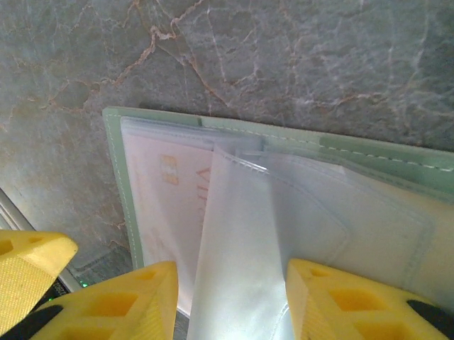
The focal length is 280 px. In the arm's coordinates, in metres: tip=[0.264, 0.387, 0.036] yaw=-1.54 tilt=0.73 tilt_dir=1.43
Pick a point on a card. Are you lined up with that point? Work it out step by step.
Card: at (159, 192)
Going straight down, the gripper lands at: (243, 262)
Offset right in the image ≈ -0.042 m
Offset up in the image ≈ 0.015 m
Image right, in the arm's axes = (cos(yaw), sin(yaw)) = (cos(-1.54), sin(-1.54)) = (0.031, -1.000)
Image up, in the arm's axes = (-sin(yaw), cos(yaw)) = (1.000, 0.031)
Move = offset right × image right + offset up × image up = -0.042 × (0.031, -1.000) + 0.015 × (1.000, 0.031) = (0.014, 0.042) m
Goal = tip + move = (0.264, 0.387) + (0.014, 0.042) = (0.278, 0.429) m
Distance to move = √(0.014² + 0.042²) = 0.044 m
Lined up (within 0.02 m)? 0.044 ≥ 0.02, so no
